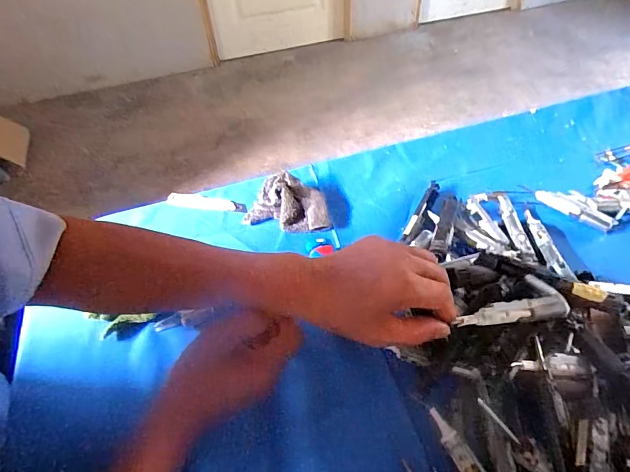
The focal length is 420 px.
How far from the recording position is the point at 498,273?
419 mm

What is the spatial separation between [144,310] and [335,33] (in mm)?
2400

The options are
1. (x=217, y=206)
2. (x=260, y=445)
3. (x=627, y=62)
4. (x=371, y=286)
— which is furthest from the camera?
(x=627, y=62)

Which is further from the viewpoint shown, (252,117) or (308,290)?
(252,117)

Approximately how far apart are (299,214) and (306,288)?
23.3 cm

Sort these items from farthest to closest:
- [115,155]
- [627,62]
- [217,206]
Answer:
[627,62] → [115,155] → [217,206]

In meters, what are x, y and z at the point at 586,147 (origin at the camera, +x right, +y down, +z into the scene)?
(0.419, -0.136, 0.643)

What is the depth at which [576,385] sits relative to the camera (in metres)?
0.352

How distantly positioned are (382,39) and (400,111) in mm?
565

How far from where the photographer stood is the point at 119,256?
0.345m

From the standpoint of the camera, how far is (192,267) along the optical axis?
349 millimetres

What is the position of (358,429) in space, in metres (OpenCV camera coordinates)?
(0.039, 0.174, 0.375)

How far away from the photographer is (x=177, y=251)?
35.4 centimetres

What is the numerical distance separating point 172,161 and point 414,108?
1.154 m

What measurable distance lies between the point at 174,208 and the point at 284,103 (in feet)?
4.899

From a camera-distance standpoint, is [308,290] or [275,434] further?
[275,434]

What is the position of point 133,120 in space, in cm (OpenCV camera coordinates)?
(-90.4, -57.5, 206.7)

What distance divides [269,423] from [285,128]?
1638 millimetres

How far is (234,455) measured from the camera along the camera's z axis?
0.368 metres

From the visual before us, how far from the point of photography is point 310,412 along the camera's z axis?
0.382m

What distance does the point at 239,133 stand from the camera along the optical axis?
6.293 feet

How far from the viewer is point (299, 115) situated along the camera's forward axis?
1.922m

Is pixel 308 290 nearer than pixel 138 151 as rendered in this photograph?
Yes
